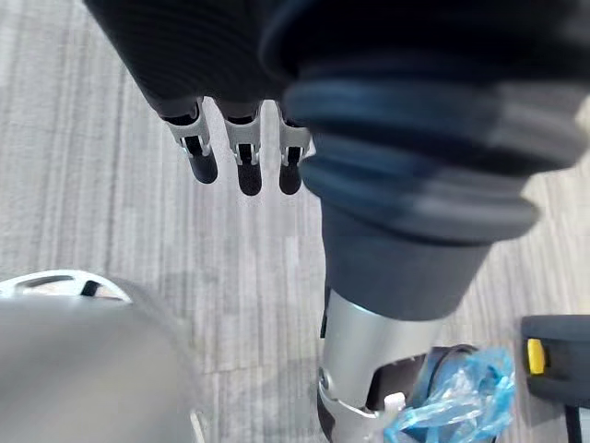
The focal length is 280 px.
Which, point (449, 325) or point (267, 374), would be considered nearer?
point (267, 374)

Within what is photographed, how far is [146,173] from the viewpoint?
21.02 inches

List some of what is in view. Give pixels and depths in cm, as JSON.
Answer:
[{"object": "blue bag", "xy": [457, 402], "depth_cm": 47.1}]

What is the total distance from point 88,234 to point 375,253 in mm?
558

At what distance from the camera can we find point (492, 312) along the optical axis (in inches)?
36.57

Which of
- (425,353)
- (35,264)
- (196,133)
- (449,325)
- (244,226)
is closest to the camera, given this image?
(425,353)

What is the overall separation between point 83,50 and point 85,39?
26 mm

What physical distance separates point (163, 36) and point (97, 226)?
0.528 m

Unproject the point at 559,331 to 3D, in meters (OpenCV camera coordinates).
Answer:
(0.920, 0.363, 0.997)

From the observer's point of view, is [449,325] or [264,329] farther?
[449,325]

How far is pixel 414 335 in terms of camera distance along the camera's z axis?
0.222ft

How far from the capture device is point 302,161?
74mm

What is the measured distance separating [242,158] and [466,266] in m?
0.132

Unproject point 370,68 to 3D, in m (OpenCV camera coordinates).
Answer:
(0.012, -0.030, 0.051)

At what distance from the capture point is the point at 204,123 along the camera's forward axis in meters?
0.136

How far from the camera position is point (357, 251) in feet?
0.208

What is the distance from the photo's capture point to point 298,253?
0.643 m

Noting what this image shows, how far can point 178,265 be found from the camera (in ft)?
1.730
